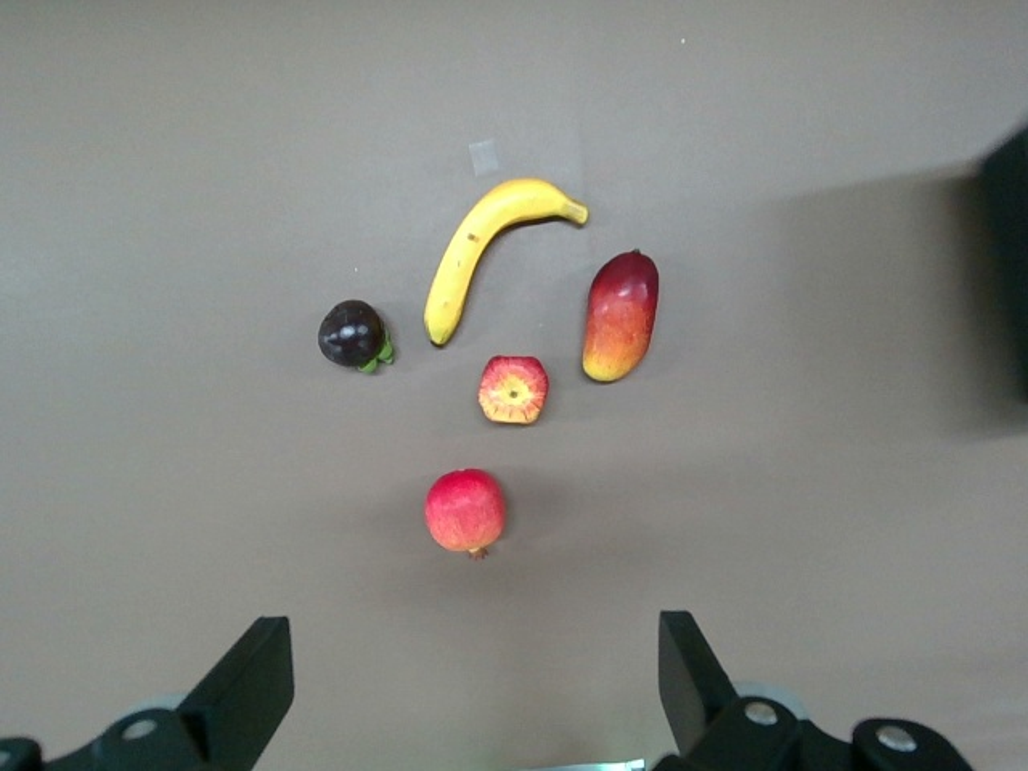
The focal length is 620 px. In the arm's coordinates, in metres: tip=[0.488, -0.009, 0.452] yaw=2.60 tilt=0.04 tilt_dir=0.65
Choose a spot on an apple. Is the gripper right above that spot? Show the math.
Apple: pixel (514, 392)
Where the gripper would land: (515, 404)
Offset right in the picture ≈ 0.000 m
Offset up in the picture ≈ 0.012 m
Picture right, in the arm's axes = (cos(yaw), sin(yaw)) = (cos(2.60), sin(2.60)) = (-0.857, 0.516)
Picture up, in the arm's axes = (-sin(yaw), cos(yaw)) = (-0.516, -0.857)
Move = offset right · picture right + offset up · picture up = 0.000 · (-0.857, 0.516) + 0.012 · (-0.516, -0.857) = (-0.006, -0.010) m
Target = tip + move = (0.488, -0.009) + (-0.006, -0.010) = (0.482, -0.019) m
Distance to move = √((-0.006)² + (-0.010)²) = 0.012 m
Lined up (within 0.02 m)? 0.012 < 0.02, so yes
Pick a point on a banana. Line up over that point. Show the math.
Banana: pixel (468, 249)
Where the gripper would land: (515, 404)
Offset right in the picture ≈ -0.041 m
Offset up in the picture ≈ 0.140 m
Picture right, in the arm's axes = (cos(yaw), sin(yaw)) = (cos(2.60), sin(2.60)) = (-0.857, 0.516)
Picture up, in the arm's axes = (-sin(yaw), cos(yaw)) = (-0.516, -0.857)
Move = offset right · picture right + offset up · picture up = -0.041 · (-0.857, 0.516) + 0.140 · (-0.516, -0.857) = (-0.037, -0.141) m
Target = tip + move = (0.488, -0.009) + (-0.037, -0.141) = (0.451, -0.150) m
Distance to move = √((-0.037)² + (-0.141)²) = 0.146 m
Lined up before moving (within 0.02 m)? 0.146 ≥ 0.02, so no
